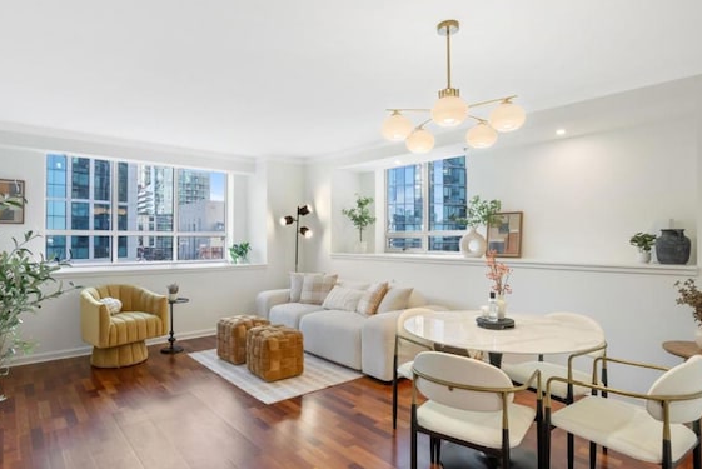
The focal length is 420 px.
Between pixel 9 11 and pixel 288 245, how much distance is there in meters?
4.46

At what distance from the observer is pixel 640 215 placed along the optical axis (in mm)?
3636

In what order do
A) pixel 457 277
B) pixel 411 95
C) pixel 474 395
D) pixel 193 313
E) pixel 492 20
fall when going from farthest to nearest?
pixel 193 313 > pixel 457 277 > pixel 411 95 > pixel 492 20 > pixel 474 395

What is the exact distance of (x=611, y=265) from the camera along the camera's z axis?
133 inches

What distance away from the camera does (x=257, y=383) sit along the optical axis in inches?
149

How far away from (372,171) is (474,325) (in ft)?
12.5

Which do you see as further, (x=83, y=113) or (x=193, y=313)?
(x=193, y=313)

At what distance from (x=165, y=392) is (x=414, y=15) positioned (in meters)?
3.43

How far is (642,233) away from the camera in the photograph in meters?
3.60

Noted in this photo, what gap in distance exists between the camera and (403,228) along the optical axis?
5.87 m

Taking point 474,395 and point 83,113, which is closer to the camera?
point 474,395

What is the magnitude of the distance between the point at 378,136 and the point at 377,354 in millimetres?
2514

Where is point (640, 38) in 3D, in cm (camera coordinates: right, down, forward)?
(171, -116, 258)

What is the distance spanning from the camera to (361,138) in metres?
5.05

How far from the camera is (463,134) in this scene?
4217 millimetres

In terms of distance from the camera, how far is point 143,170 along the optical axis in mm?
5753

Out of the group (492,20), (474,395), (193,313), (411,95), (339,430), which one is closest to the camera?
(474,395)

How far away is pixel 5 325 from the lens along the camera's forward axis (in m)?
1.54

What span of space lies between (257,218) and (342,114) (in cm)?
275

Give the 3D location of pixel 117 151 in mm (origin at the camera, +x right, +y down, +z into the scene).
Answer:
(-2794, -985, 4937)

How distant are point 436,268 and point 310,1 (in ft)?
10.3

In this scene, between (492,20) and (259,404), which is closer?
(492,20)

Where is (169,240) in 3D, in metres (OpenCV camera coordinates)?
(-2.59, 0.09, 5.93)
